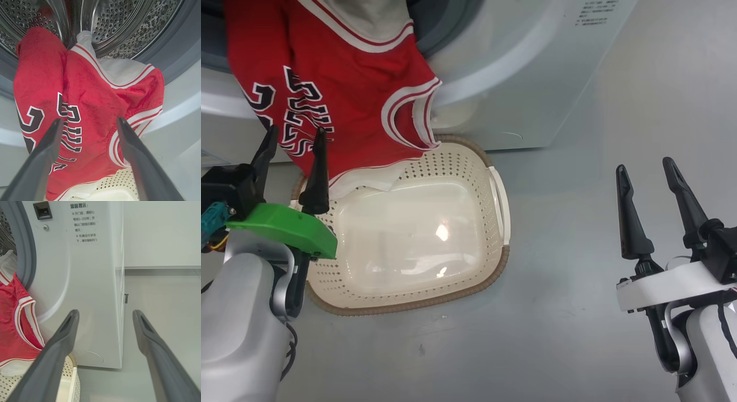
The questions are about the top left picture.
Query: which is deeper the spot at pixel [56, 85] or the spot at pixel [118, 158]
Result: the spot at pixel [118, 158]
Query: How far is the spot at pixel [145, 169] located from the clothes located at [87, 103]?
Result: approx. 5 inches
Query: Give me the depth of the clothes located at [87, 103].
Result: approx. 7 inches
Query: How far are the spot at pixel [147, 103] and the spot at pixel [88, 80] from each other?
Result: approx. 3 inches
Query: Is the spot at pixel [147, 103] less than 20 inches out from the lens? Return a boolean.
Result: true
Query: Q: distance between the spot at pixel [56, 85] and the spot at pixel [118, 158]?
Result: approx. 6 inches
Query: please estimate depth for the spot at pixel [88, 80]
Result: approx. 7 inches
